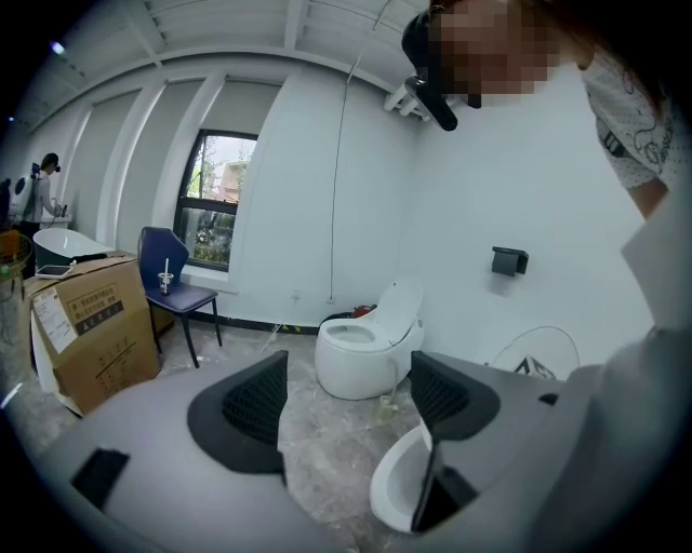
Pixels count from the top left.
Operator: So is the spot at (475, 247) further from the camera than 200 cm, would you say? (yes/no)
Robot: No.
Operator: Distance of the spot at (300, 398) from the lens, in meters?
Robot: The z-distance from the camera to the spot at (300, 398) is 0.808 m.
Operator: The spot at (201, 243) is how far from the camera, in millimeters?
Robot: The depth of the spot at (201, 243) is 1333 mm.
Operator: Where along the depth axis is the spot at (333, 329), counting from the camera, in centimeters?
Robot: Measured from the camera, the spot at (333, 329) is 100.6 cm away.
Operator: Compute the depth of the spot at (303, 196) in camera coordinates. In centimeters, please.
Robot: Looking through the camera, the spot at (303, 196) is about 128.0 cm away.
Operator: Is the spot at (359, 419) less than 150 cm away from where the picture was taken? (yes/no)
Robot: Yes.
